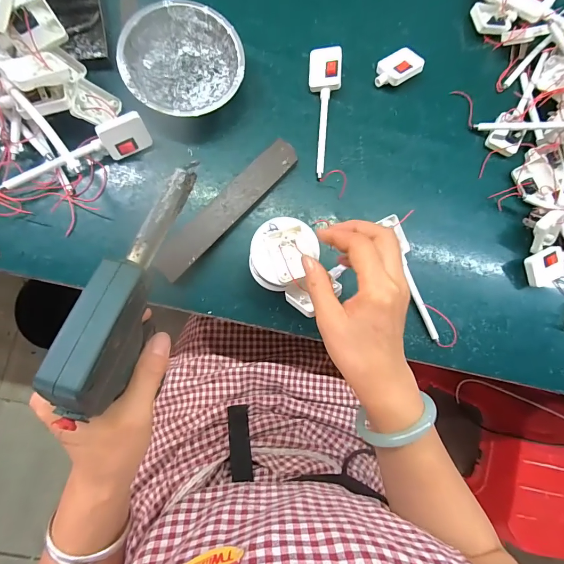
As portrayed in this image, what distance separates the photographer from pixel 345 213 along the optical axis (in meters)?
0.41

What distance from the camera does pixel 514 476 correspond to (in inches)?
25.47

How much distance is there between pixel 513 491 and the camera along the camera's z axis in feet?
2.11

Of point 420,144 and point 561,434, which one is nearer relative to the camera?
point 420,144

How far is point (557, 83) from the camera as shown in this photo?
1.365 ft

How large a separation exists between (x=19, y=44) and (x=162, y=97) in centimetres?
12.9

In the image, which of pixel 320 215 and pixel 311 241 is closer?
pixel 311 241

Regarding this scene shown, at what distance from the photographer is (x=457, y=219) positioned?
42.4 centimetres

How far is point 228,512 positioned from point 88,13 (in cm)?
52.4

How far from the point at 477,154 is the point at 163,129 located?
385 millimetres

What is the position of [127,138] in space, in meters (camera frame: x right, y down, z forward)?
(-0.163, -0.151, 0.359)

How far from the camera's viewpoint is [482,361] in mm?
405

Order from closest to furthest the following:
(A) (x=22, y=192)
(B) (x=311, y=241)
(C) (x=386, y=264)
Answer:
(C) (x=386, y=264), (B) (x=311, y=241), (A) (x=22, y=192)

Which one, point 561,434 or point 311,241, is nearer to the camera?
point 311,241

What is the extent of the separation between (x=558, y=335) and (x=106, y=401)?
49.8cm

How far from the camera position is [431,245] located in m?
0.41

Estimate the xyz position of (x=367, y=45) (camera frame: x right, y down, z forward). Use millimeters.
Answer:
(107, -298, 429)

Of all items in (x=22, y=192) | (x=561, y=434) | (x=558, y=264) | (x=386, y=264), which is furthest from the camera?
(x=561, y=434)

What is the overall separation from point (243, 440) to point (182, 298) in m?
0.18

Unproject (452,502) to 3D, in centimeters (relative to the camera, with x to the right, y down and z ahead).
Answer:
(14.5, 18.7, 29.0)

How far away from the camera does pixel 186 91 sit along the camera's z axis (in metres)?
0.39

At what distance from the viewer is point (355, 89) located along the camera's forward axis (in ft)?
1.39

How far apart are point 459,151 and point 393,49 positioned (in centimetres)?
15.4
